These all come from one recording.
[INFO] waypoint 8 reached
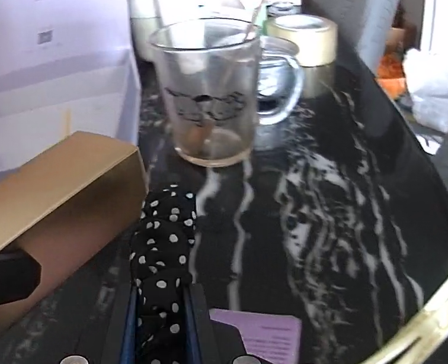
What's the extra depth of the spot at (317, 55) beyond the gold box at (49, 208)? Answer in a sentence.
Behind the gold box at (49, 208), at a greater camera distance, sits the spot at (317, 55), by 33.9 centimeters.
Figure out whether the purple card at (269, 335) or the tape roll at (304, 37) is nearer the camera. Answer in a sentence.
Checking the tape roll at (304, 37) against the purple card at (269, 335), the one with less depth is the purple card.
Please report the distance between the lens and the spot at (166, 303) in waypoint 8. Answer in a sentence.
In camera coordinates, the spot at (166, 303) in waypoint 8 has a depth of 10.8 centimeters.
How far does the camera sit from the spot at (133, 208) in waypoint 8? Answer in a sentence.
Seen from the camera, the spot at (133, 208) in waypoint 8 lies at a depth of 16.5 centimeters.
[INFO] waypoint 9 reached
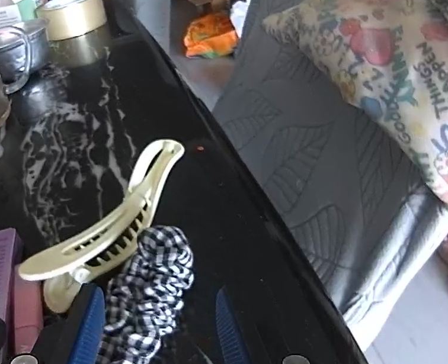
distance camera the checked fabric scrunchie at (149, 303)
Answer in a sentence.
The camera sees the checked fabric scrunchie at (149, 303) at a depth of 14.6 centimeters.
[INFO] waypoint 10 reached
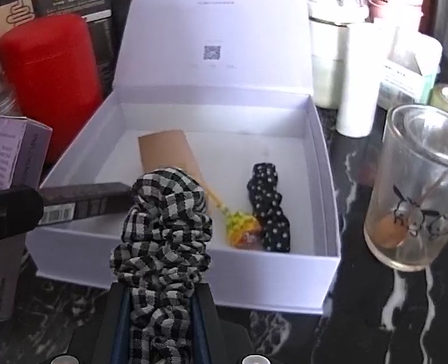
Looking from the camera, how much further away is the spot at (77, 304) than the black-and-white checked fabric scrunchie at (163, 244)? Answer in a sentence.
The additional distance from the camera to the spot at (77, 304), beyond the black-and-white checked fabric scrunchie at (163, 244), is 12.7 centimeters.
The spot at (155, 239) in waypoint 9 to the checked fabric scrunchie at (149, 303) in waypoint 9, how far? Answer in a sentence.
The checked fabric scrunchie at (149, 303) in waypoint 9 lies at a distance from the spot at (155, 239) in waypoint 9 of about 3.0 centimeters.
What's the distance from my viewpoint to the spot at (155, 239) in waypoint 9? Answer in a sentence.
The scene depth at the spot at (155, 239) in waypoint 9 is 16.2 centimeters.
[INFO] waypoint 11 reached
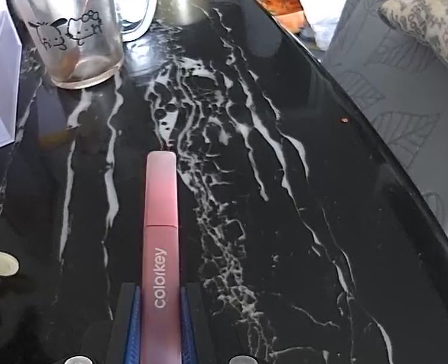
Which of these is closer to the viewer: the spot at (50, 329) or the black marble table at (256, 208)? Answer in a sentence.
Between the spot at (50, 329) and the black marble table at (256, 208), the one closer to the camera is the spot at (50, 329).
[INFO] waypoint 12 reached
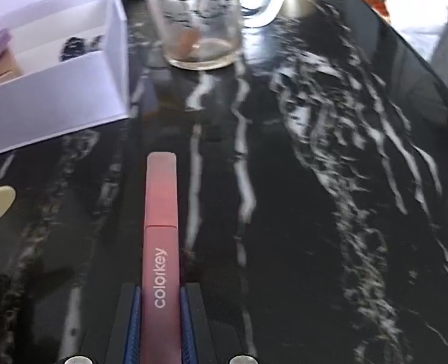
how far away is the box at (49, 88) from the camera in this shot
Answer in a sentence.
The box at (49, 88) has a depth from the camera of 23.5 centimeters.
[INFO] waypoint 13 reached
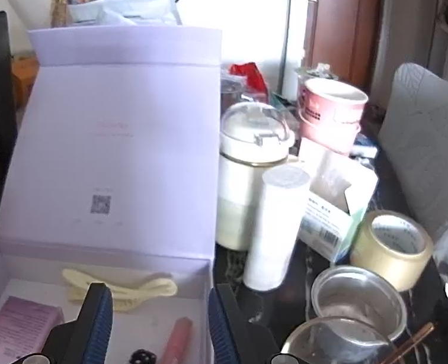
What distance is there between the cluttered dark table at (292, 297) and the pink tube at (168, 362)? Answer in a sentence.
As the crow flies, the cluttered dark table at (292, 297) to the pink tube at (168, 362) is 16.3 centimeters.
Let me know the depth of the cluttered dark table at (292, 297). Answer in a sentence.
Seen from the camera, the cluttered dark table at (292, 297) lies at a depth of 37.9 centimeters.
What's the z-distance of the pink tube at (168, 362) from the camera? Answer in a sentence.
By my estimate, the pink tube at (168, 362) is 27.0 centimeters from the camera.
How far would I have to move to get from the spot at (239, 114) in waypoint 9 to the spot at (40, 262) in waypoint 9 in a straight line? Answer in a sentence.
The actual distance between the spot at (239, 114) in waypoint 9 and the spot at (40, 262) in waypoint 9 is close to 40.0 centimeters.
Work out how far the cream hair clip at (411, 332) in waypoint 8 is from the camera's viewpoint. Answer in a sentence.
The z-distance from the camera to the cream hair clip at (411, 332) in waypoint 8 is 16.6 centimeters.
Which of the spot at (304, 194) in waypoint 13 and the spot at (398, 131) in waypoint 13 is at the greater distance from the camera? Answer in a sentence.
Seen from the camera, of the spot at (304, 194) in waypoint 13 and the spot at (398, 131) in waypoint 13 the further one is the spot at (398, 131) in waypoint 13.
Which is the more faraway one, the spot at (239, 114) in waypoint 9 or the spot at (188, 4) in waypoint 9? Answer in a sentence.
From the camera's viewpoint, the farther of the spot at (239, 114) in waypoint 9 and the spot at (188, 4) in waypoint 9 is the spot at (188, 4) in waypoint 9.
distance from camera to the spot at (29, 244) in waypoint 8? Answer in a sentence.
By my estimate, the spot at (29, 244) in waypoint 8 is 12.1 centimeters from the camera.
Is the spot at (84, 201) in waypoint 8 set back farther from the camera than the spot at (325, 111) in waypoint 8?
no
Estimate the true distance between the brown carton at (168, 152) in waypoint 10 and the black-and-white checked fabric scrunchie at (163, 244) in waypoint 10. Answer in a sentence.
The actual distance between the brown carton at (168, 152) in waypoint 10 and the black-and-white checked fabric scrunchie at (163, 244) in waypoint 10 is close to 21.1 centimeters.
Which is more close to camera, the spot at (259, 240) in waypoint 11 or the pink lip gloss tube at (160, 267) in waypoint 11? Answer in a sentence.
Between the spot at (259, 240) in waypoint 11 and the pink lip gloss tube at (160, 267) in waypoint 11, the lens is nearest to the pink lip gloss tube at (160, 267) in waypoint 11.
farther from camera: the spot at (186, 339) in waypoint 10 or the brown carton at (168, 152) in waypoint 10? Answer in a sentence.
Of the pair the spot at (186, 339) in waypoint 10 and the brown carton at (168, 152) in waypoint 10, the one farther out is the brown carton at (168, 152) in waypoint 10.
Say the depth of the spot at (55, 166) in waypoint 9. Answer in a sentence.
The distance from the camera to the spot at (55, 166) in waypoint 9 is 25.3 centimeters.
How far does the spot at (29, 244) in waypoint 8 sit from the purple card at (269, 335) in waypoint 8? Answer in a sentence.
The purple card at (269, 335) in waypoint 8 and the spot at (29, 244) in waypoint 8 sit about 12.6 centimeters from each other.
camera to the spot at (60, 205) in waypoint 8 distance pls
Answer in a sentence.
Measured from the camera, the spot at (60, 205) in waypoint 8 is 13.0 centimeters away.
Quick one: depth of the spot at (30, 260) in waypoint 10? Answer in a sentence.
In camera coordinates, the spot at (30, 260) in waypoint 10 has a depth of 27.2 centimeters.
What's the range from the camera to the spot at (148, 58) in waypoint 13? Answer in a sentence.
From the lens, the spot at (148, 58) in waypoint 13 is about 40.2 centimeters away.
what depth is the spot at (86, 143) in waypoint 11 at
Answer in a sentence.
The spot at (86, 143) in waypoint 11 appears at a camera distance of 24.7 centimeters.
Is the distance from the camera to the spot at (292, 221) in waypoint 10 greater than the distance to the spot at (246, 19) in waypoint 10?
no
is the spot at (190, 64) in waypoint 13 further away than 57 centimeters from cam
no
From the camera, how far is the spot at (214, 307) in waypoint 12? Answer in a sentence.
The camera's distance to the spot at (214, 307) in waypoint 12 comes out to 15.9 centimeters.
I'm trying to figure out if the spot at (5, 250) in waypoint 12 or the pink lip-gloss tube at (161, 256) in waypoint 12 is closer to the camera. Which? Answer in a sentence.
Comparing the spot at (5, 250) in waypoint 12 and the pink lip-gloss tube at (161, 256) in waypoint 12, the smaller distance from the camera belongs to the pink lip-gloss tube at (161, 256) in waypoint 12.
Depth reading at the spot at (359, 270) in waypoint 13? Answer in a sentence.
The spot at (359, 270) in waypoint 13 sits 34.7 centimeters from the camera.
